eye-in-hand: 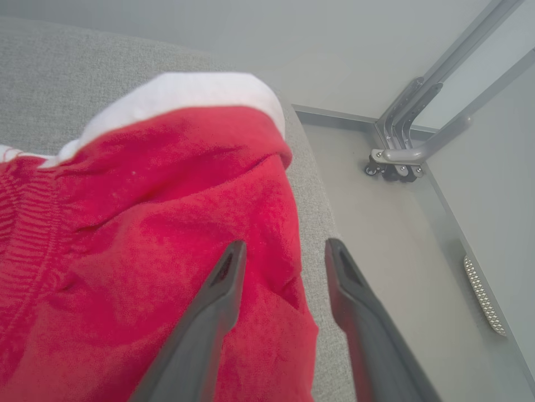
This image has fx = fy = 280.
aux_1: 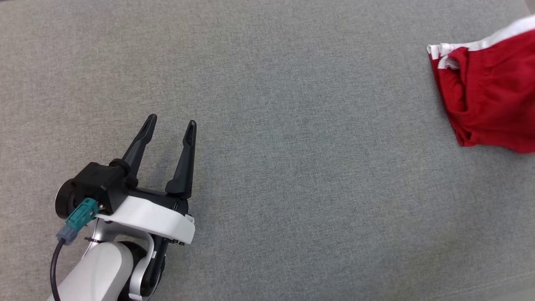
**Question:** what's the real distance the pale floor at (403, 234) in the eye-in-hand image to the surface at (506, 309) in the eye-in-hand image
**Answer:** About 29.0 cm apart.

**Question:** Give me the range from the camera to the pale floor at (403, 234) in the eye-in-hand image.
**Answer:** Estimated at 75.8 cm.

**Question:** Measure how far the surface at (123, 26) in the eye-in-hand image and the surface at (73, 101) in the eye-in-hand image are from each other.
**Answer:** About 40.8 cm.

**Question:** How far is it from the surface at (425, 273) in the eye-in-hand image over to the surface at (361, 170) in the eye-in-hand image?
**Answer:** That's roughly 34.3 cm.

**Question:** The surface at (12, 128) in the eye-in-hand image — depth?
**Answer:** 16.3 cm or so.

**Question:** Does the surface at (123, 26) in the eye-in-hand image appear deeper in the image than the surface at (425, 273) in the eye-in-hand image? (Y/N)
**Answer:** N

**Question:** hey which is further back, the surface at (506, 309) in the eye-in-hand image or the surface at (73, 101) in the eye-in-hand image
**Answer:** Probably the surface at (506, 309) in the eye-in-hand image.

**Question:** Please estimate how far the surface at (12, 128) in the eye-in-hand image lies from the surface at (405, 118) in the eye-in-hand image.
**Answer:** Looks like 93.8 cm.

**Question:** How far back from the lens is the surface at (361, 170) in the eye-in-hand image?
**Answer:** It's about 82.3 cm away.

